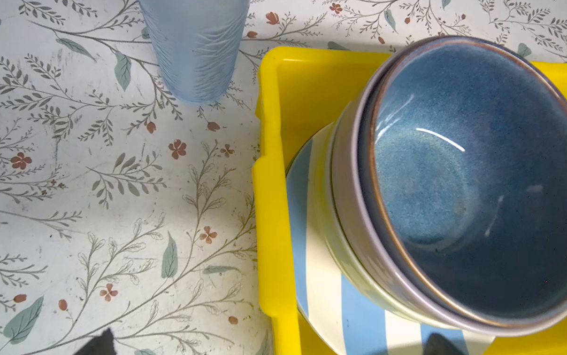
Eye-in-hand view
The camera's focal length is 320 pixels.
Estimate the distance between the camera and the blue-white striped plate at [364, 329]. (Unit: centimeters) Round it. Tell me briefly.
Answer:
Depth: 24 cm.
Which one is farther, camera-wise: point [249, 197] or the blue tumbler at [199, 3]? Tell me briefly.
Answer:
Point [249, 197] lies farther out.
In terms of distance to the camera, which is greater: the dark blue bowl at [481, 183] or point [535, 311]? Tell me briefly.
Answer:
The dark blue bowl at [481, 183] is farther.
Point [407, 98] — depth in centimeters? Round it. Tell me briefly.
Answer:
Roughly 20 cm from the viewpoint.
